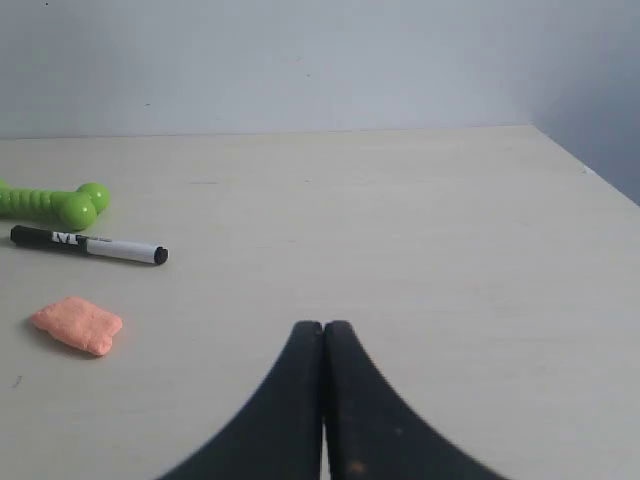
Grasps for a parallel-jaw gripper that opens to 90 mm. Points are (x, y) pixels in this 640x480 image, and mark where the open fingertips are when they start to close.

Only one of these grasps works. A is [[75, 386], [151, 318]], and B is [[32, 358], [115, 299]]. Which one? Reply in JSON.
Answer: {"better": "B", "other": "slips"}

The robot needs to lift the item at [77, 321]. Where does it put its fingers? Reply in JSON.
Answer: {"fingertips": [[47, 354], [109, 306]]}

